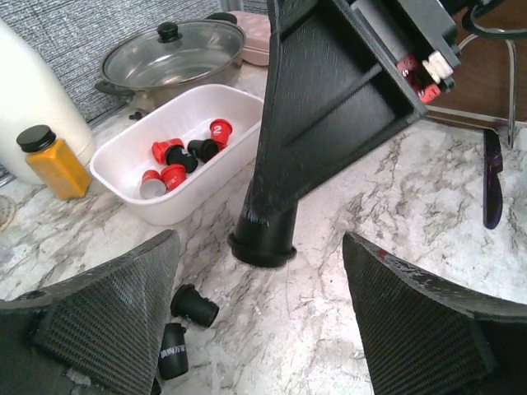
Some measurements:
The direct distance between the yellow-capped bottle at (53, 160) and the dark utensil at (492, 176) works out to 57.3 centimetres.
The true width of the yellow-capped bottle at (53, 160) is 5.4 centimetres.
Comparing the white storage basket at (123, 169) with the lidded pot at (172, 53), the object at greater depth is the lidded pot.
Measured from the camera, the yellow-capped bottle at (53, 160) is 41.9 centimetres away.
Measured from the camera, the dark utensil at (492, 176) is 41.5 centimetres away.
